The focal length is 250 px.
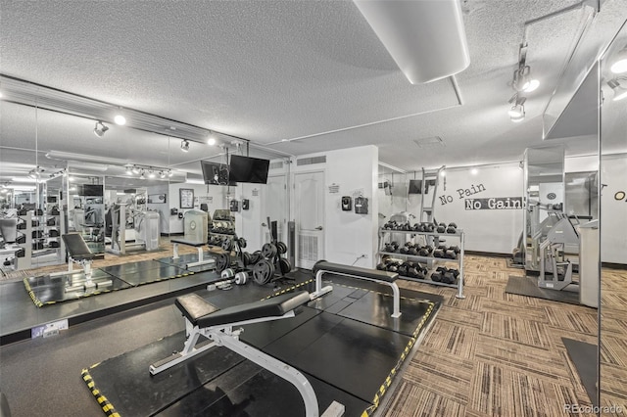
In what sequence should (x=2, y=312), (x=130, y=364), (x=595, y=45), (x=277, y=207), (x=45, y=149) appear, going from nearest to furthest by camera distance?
(x=595, y=45), (x=130, y=364), (x=2, y=312), (x=45, y=149), (x=277, y=207)

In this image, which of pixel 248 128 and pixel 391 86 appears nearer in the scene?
pixel 391 86

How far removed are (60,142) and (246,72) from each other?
3469mm

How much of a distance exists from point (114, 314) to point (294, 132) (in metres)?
3.70

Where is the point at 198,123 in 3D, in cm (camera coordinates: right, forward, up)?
(-177, 383, 130)

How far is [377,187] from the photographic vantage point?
207 inches

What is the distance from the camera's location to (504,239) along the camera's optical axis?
279 inches

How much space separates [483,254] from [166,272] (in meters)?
8.18

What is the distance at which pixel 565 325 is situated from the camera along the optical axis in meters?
3.12

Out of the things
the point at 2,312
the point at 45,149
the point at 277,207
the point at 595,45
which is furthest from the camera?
the point at 277,207

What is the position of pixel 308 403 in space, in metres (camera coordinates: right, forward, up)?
(-0.03, 1.52, -1.19)

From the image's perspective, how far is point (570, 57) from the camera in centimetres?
208

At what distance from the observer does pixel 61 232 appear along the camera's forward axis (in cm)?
355

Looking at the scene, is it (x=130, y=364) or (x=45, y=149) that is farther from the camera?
(x=45, y=149)

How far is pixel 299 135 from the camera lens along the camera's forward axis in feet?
14.8

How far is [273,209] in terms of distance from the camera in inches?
238

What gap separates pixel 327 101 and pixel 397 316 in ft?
9.36

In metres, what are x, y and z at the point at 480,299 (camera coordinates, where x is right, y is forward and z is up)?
(2.69, 4.03, -1.46)

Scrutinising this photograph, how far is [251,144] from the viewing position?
5.05m

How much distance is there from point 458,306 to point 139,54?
4.80m

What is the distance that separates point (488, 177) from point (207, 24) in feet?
26.4

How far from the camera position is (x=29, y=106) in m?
2.84

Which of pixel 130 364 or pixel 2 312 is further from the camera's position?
pixel 2 312
